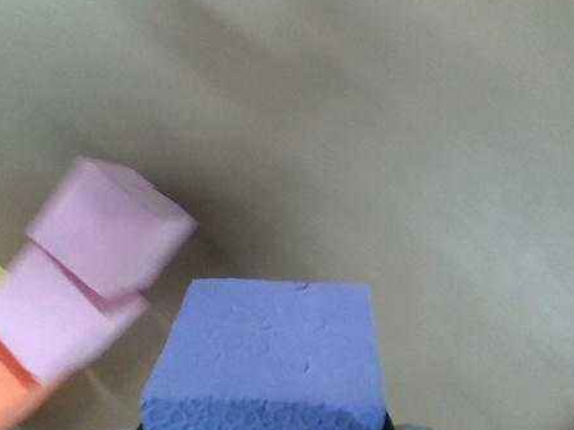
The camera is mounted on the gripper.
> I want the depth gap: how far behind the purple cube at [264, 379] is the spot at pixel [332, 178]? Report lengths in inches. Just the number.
8.4
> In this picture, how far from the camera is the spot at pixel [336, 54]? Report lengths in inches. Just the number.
13.1
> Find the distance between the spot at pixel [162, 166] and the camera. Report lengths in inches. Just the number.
13.8
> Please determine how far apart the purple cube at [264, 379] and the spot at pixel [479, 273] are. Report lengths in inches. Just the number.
9.4
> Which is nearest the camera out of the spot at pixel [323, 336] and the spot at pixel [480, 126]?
spot at pixel [323, 336]
